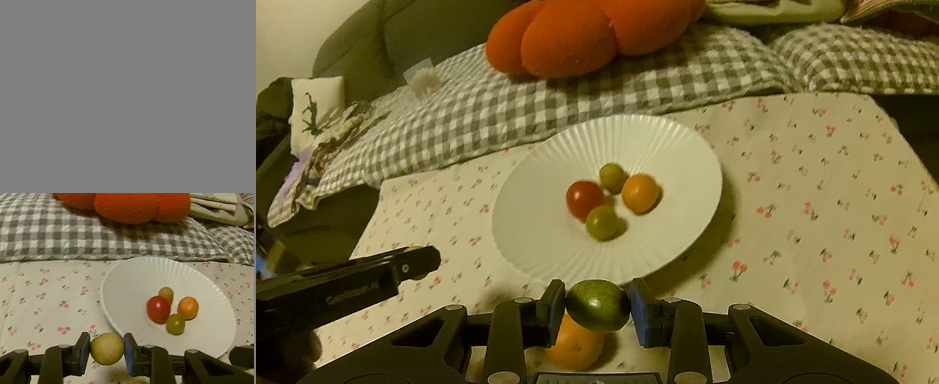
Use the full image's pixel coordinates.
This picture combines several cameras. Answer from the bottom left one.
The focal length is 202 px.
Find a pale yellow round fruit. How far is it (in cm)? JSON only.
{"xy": [107, 349], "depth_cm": 13.6}
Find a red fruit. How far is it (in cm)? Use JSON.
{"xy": [158, 308], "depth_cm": 27.8}
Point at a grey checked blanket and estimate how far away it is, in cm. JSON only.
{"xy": [15, 226], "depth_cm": 35.7}
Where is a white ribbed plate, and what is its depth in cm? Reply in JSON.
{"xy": [131, 281], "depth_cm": 32.0}
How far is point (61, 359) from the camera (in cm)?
9.0
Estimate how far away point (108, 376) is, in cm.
22.3
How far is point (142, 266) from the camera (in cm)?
34.2
